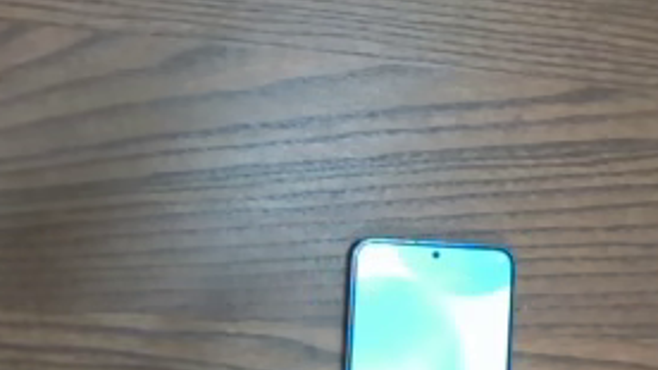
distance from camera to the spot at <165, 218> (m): 0.331
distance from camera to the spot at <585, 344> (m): 0.367
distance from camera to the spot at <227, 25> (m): 0.341
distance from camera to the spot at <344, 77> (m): 0.350
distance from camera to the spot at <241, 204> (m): 0.338
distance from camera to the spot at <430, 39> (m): 0.359
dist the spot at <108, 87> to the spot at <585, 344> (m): 0.248
